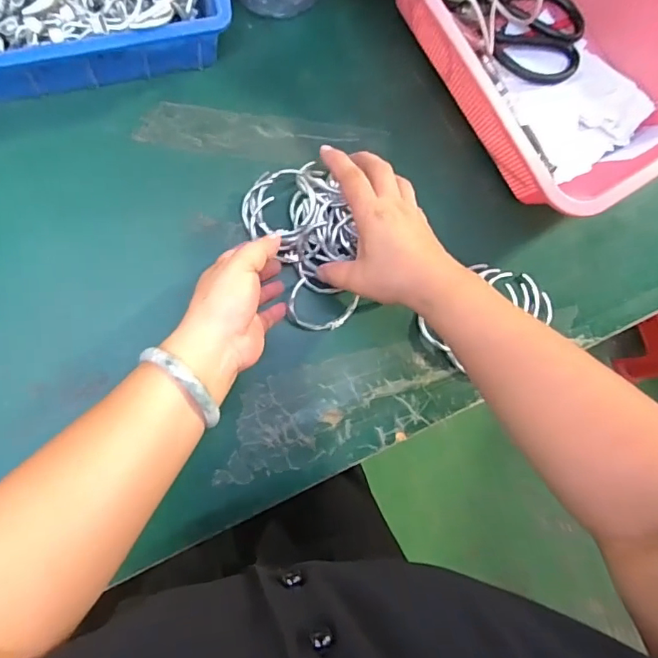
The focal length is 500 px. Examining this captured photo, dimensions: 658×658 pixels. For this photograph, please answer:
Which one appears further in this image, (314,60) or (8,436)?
(314,60)

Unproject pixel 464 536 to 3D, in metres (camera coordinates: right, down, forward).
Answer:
(0.296, 0.468, 1.184)

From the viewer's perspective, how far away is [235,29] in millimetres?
448

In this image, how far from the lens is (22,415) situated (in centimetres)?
39.0

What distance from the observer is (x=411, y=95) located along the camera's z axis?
47.9 centimetres

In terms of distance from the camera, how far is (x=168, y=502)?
1.332 feet

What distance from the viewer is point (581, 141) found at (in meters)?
0.50

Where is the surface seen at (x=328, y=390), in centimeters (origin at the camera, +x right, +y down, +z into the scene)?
(-0.4, 5.5, 45.8)

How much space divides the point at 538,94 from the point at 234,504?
47.4 cm

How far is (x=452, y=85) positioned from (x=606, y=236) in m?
0.22

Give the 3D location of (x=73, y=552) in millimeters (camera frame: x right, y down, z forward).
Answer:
(-135, 117, 250)

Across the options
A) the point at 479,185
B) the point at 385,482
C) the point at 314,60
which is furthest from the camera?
the point at 385,482

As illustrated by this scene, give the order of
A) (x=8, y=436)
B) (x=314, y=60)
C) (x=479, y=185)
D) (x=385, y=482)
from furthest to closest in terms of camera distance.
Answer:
(x=385, y=482), (x=479, y=185), (x=314, y=60), (x=8, y=436)

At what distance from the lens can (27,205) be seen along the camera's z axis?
0.39 metres

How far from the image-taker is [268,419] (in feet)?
1.45

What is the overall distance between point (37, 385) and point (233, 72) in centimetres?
33.1

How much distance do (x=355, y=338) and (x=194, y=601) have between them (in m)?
0.28

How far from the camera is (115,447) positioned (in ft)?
0.89

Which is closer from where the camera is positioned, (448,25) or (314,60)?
(448,25)

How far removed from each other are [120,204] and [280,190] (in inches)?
5.67

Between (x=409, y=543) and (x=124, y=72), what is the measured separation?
115.0 cm

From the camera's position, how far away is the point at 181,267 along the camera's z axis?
431mm

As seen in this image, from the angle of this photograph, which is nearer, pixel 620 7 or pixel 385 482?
pixel 620 7
